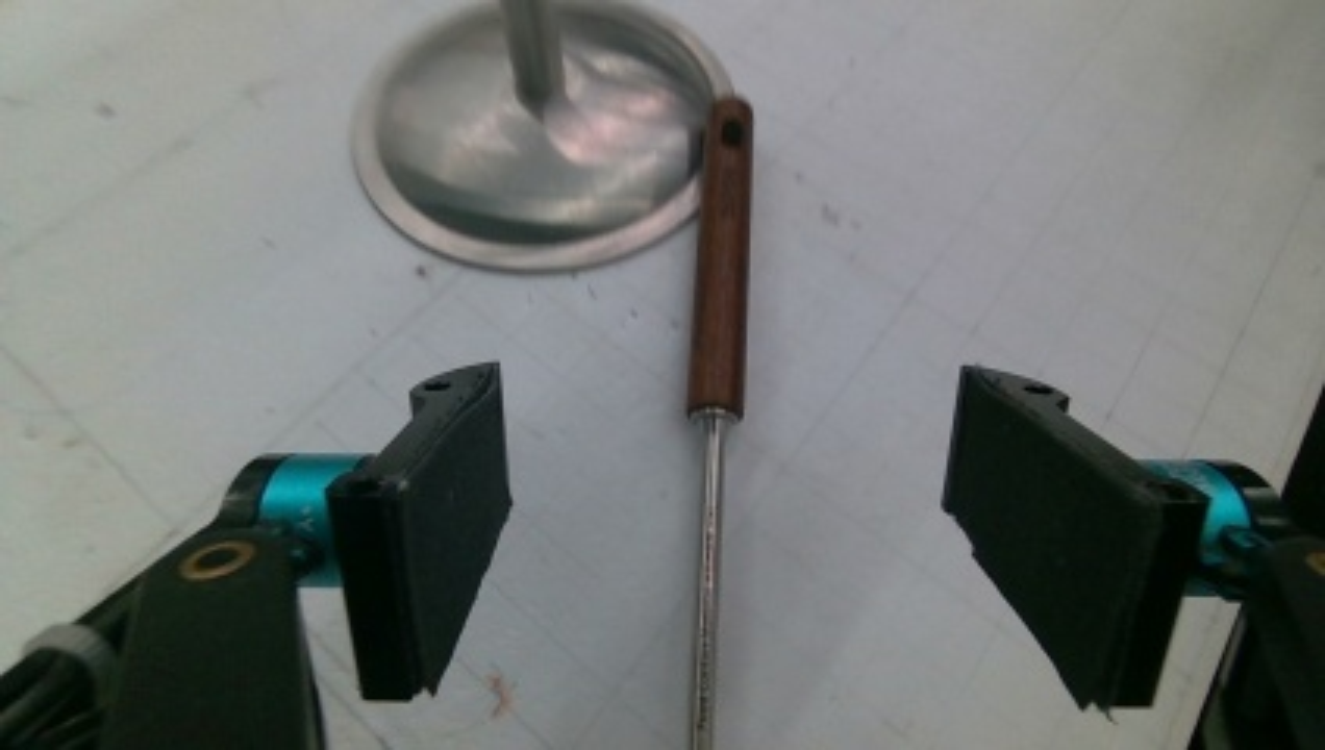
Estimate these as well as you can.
Input: How far should the jaws open to grab the brown wooden handle located at (729, 135) (cm)?
Output: ~1.6 centimeters
Input: Straight-line distance, the thin steel shaft located at (710, 417) to the brown wooden handle located at (729, 135) (cm)?
Output: ~10.7 centimeters
